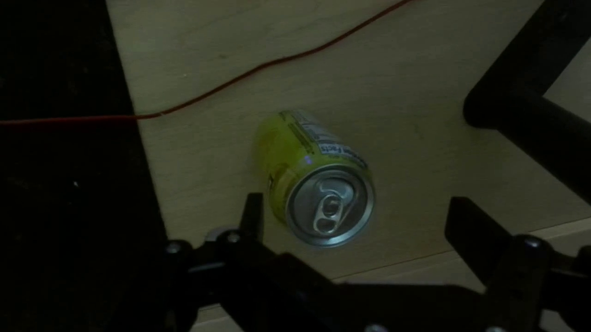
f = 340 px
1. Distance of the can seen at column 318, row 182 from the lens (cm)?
18.9 cm.
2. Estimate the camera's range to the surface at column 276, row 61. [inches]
10.9 in.
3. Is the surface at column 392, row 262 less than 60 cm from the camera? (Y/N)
Y.
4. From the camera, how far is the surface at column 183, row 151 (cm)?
29.3 cm.
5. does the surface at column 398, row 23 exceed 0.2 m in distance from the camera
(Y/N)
Y.
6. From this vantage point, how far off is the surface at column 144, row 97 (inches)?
10.6 in.
